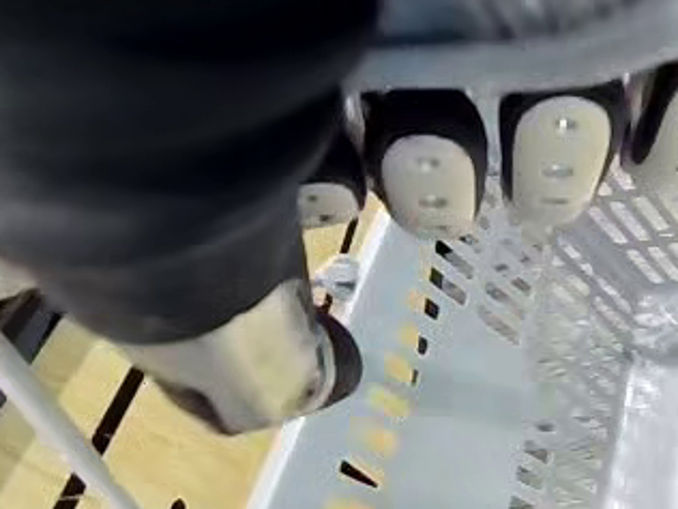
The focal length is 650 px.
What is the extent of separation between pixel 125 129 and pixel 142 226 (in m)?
0.01

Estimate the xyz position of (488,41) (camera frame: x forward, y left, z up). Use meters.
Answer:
(0.066, -0.016, 0.022)

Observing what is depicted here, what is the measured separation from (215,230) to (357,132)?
0.03m

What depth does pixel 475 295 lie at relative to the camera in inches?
10.79

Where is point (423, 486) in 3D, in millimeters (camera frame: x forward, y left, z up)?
(257, -34, -92)

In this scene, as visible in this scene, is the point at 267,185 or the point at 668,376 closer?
the point at 267,185

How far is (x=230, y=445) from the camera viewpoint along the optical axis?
22.04 inches

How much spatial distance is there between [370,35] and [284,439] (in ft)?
0.58

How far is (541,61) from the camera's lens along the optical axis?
0.212 ft

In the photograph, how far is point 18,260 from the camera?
71 millimetres

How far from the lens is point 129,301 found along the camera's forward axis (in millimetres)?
73

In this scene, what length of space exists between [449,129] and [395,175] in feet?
0.03

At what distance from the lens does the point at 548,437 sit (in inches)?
11.39

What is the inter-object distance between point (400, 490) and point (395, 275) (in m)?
0.08

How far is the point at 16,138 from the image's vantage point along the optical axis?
58 mm

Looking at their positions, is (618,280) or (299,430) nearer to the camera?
(299,430)

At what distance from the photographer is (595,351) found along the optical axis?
31.1 centimetres

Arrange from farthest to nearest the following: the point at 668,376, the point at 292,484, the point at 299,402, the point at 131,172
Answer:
the point at 668,376, the point at 292,484, the point at 299,402, the point at 131,172

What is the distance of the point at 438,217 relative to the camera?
100 millimetres

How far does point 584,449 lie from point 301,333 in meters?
0.26

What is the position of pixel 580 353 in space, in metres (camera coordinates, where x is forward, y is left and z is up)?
(0.305, -0.119, -0.049)

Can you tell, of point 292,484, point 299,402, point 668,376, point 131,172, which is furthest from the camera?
point 668,376
